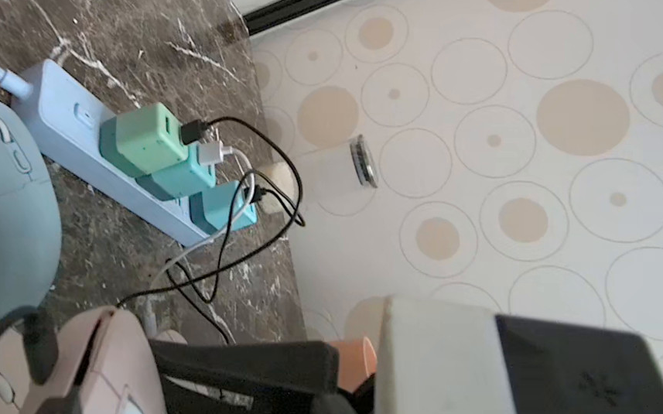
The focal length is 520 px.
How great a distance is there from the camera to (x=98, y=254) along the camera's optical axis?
1.090 ft

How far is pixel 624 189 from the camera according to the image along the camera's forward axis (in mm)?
812

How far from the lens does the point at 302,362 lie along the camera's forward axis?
0.181 metres

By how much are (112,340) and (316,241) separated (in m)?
0.748

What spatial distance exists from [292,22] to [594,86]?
47.0 centimetres

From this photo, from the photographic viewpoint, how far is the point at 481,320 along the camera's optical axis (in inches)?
4.52

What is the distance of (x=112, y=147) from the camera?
0.308 m

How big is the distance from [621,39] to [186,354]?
0.846 m

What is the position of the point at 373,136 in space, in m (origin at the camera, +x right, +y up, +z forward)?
(0.060, 0.111, 0.894)

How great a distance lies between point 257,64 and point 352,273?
1.292 feet

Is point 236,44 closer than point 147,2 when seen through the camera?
No

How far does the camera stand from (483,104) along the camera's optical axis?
34.20 inches

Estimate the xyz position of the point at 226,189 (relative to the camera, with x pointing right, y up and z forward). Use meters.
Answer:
(-0.086, 0.013, 0.417)

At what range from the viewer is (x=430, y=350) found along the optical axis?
0.109 meters

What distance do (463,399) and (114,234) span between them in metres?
0.309

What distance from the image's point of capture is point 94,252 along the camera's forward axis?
0.328 m

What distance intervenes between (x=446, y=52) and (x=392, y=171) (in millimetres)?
201

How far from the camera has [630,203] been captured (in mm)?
807

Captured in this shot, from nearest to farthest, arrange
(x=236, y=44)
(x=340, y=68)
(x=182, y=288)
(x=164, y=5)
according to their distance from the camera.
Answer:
(x=182, y=288) → (x=164, y=5) → (x=236, y=44) → (x=340, y=68)

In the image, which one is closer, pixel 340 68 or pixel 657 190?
pixel 657 190

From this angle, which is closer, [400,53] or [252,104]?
[252,104]

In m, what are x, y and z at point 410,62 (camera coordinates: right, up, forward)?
(0.122, 0.227, 0.903)

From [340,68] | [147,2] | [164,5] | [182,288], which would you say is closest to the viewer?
[182,288]
